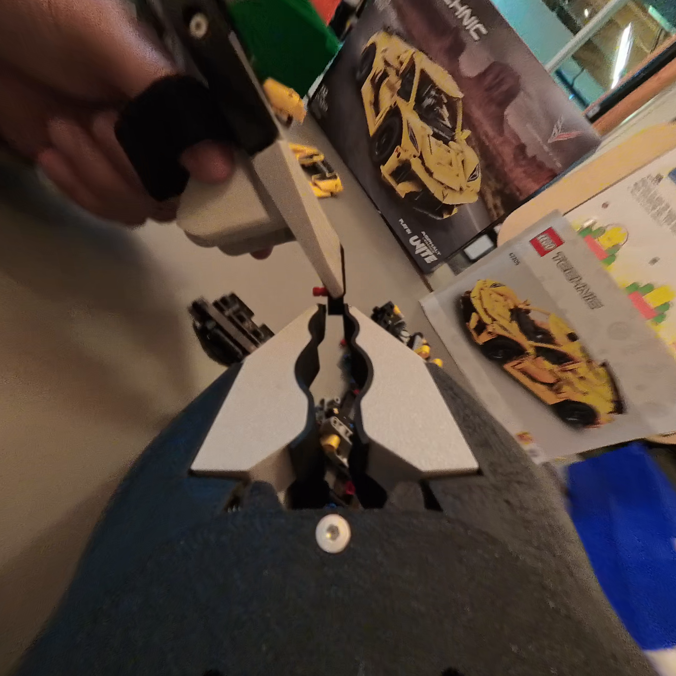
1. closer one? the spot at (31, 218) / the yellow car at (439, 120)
spot at (31, 218)
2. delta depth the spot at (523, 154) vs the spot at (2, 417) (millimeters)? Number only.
266
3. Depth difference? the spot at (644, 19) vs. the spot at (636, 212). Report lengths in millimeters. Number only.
2367
